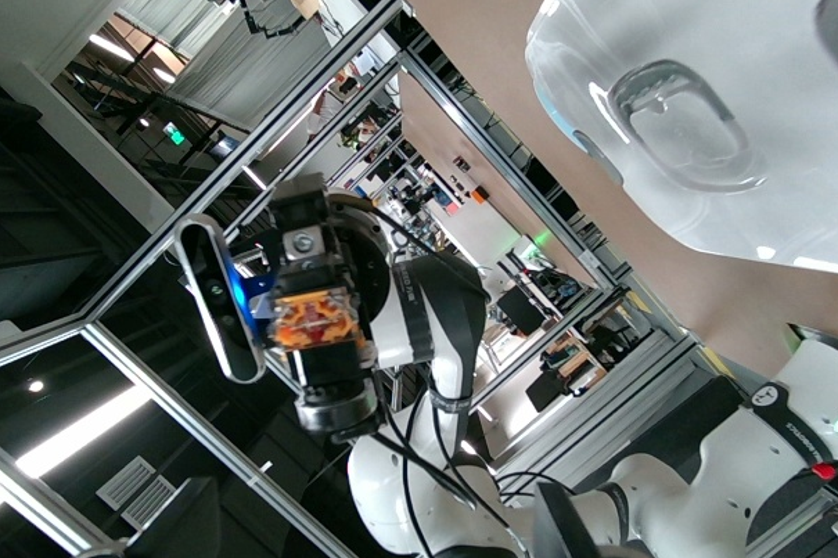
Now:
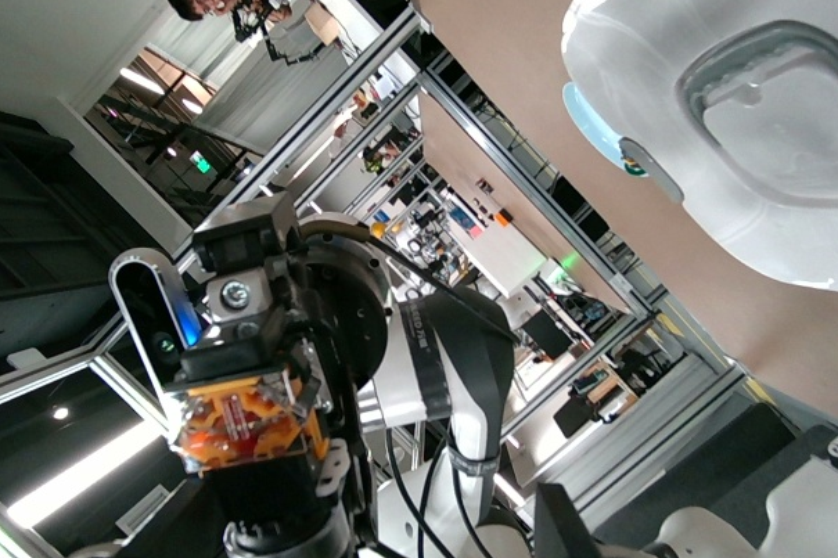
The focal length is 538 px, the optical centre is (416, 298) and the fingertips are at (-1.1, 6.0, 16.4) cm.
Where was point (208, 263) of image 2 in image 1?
[279, 221]
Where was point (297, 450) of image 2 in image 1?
[349, 338]
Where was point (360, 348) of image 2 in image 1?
[370, 292]
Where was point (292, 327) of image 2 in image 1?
[338, 265]
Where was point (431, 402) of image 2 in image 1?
[417, 346]
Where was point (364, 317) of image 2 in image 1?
[373, 268]
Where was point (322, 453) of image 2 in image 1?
[361, 345]
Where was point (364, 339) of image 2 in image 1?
[373, 286]
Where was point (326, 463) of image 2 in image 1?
[364, 351]
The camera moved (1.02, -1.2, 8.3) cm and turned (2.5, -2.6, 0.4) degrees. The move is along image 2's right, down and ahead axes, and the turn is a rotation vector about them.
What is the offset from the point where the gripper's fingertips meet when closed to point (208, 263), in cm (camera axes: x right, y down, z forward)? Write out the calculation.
Match in image 1: (279, 221)
Lens distortion: small
With the camera's turn undone = (279, 221) rotated by (-2.5, 2.6, -0.4) degrees = (305, 246)
Parallax in x = 305 - 208 = 97 px
Pixels from centre = 305 - 416 = -111 px
Depth = (focal length * move right - pixels from centre * move ahead) / parallax = (538 * 1.02 - (-111) * 8.3) / 97 = (548.76 - (-921.3)) / 97 = 1470.06 / 97 = 15.2 cm
Right of the camera = (x - centre x) * depth / focal length = (208 - 416) * 15.2 / 538 = -5.9 cm
Down from the camera = (y - centre y) * depth / focal length = (263 - 298) * 15.2 / 538 = -1.0 cm
Offset = (right, down, depth) - fingertips = (-5.9, -1.0, 15.2) - (-1.1, 6.0, 16.4) = (-4.8, -7.0, -1.2) cm
Between the fingers? no
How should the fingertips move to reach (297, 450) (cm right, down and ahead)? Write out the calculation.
Match in image 1: (349, 338)
Lens distortion: small
With the camera's turn undone = (349, 338) rotated by (-2.5, 2.6, -0.4) degrees = (374, 362)
Parallax in y = 362 - 450 = -88 px
Pixels from centre = 362 - 298 = 64 px
Depth = (focal length * move down - pixels from centre * move ahead) / parallax = (538 * (-1.2) - 64 * 8.3) / (-88) = (-645.6 - 531.2) / (-88) = -1176.8 / (-88) = 13.4 cm
Right of the camera = (x - centre x) * depth / focal length = (297 - 416) * 13.4 / 538 = -3.0 cm
Down from the camera = (y - centre y) * depth / focal length = (450 - 298) * 13.4 / 538 = 3.8 cm
Offset = (right, down, depth) - fingertips = (-3.0, 3.8, 13.4) - (-1.1, 6.0, 16.4) = (-1.9, -2.2, -3.0) cm
Between the fingers? no
